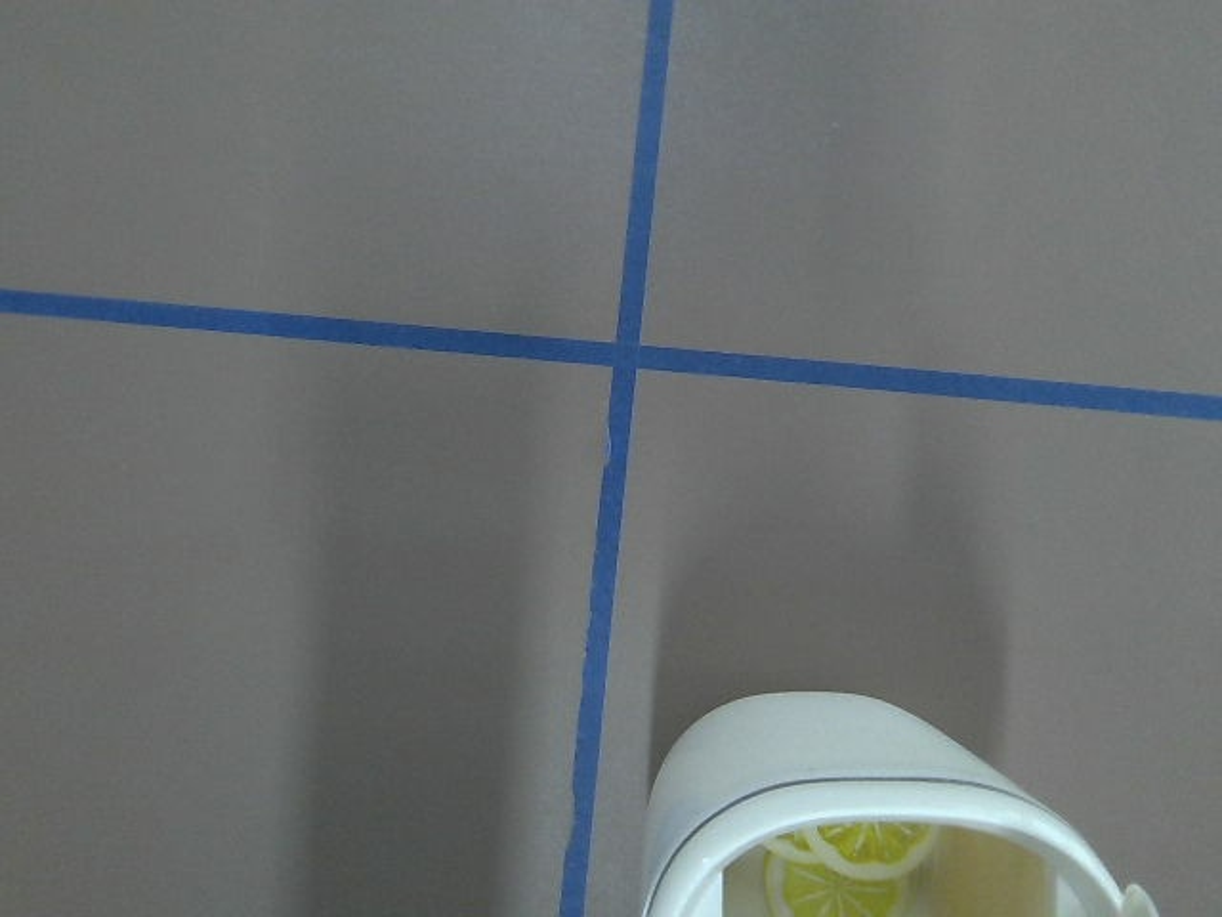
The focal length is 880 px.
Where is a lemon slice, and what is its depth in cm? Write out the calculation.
Pixel: (804, 889)
Opposite edges: (764, 885), (904, 885)
Apparent size = 904 - 764 = 140 px
Actual size ≈ 5.6 cm
Distance from the camera = focal length × actual size / apparent size = 880 × 5.6 / 140 = 35.2 cm
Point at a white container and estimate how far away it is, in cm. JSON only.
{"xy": [770, 765], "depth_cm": 25.6}
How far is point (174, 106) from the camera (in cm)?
37.9
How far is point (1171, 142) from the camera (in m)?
0.366
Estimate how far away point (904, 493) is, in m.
0.366
